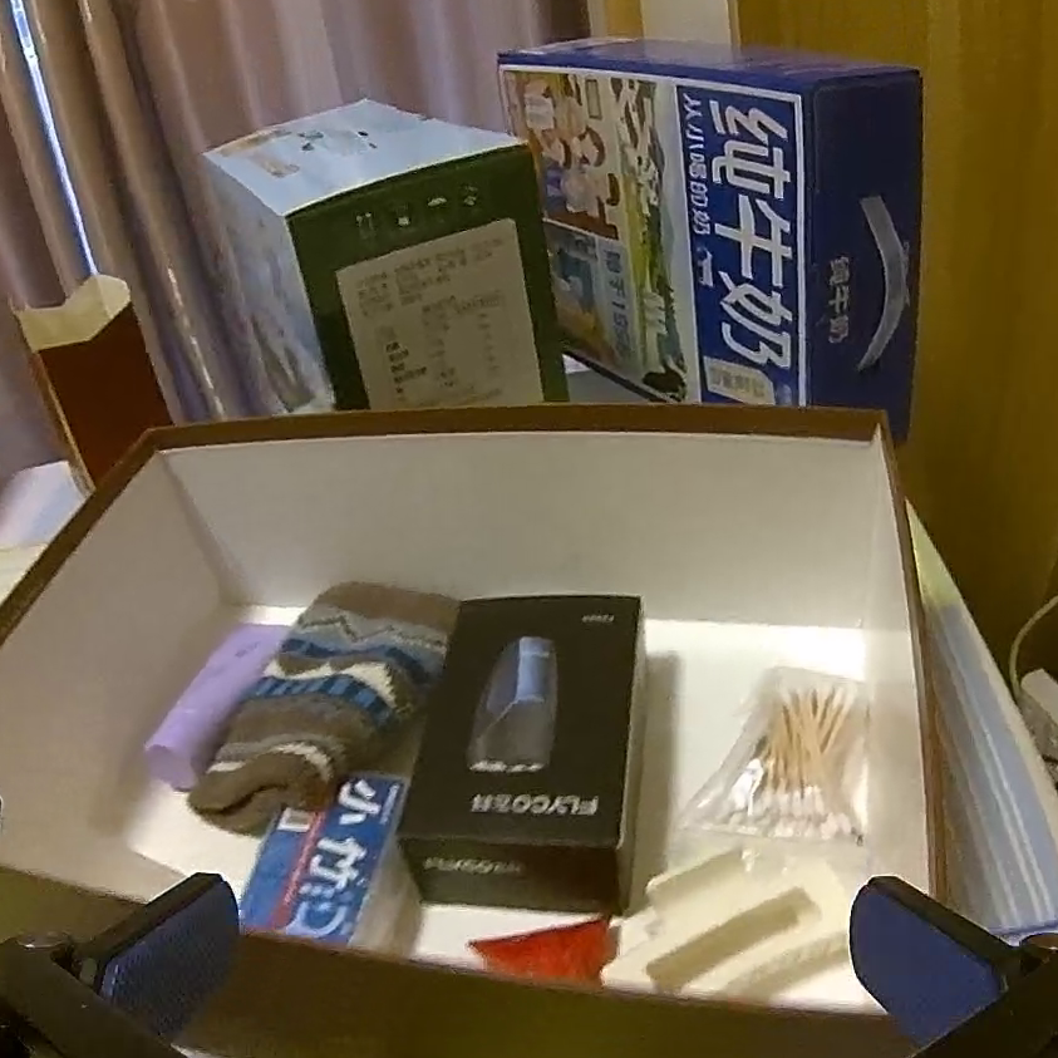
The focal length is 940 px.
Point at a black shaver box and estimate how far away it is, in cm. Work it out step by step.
Position in the image: (522, 796)
Opposite edges: (422, 744), (636, 756)
Size in pixels = √((636 − 422)² + (756 − 744)²) = 214 px
Real size ≈ 8.0 cm
Distance = focal length × real size / size in pixels = 940 × 8.0 / 214 = 35.1 cm
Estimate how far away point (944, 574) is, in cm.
44.1
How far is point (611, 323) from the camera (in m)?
0.585
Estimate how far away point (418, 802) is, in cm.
33.0
